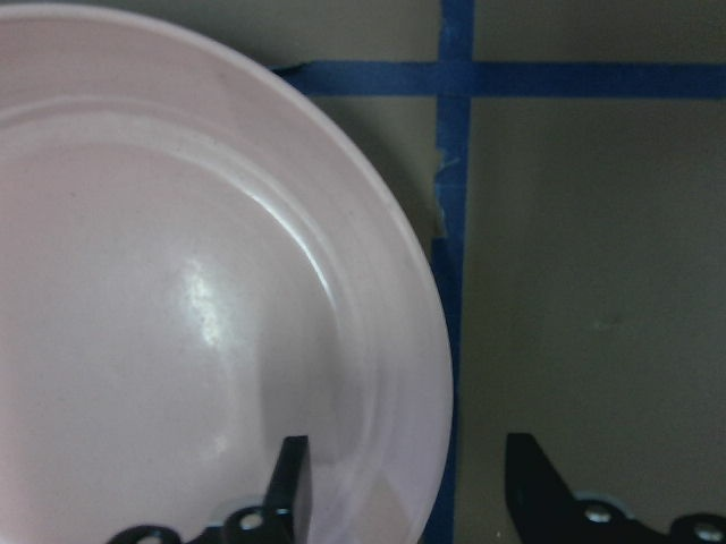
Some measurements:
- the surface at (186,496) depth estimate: 0.174 meters.
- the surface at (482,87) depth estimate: 0.154 meters.
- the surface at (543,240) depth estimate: 0.162 meters.
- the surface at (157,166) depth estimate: 0.157 meters.
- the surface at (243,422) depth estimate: 0.170 meters.
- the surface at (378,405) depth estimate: 0.170 meters.
